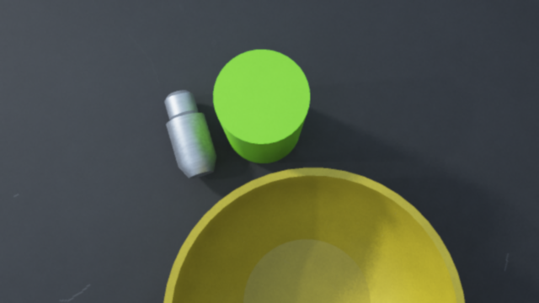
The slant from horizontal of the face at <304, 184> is 71°.
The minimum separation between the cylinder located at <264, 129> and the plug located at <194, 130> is 8 mm.
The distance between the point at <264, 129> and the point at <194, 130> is 59 mm.
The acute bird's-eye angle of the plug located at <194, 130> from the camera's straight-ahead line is 17°.
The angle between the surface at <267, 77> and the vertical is 90°.
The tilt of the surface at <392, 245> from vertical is 39°.
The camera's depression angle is 82°.
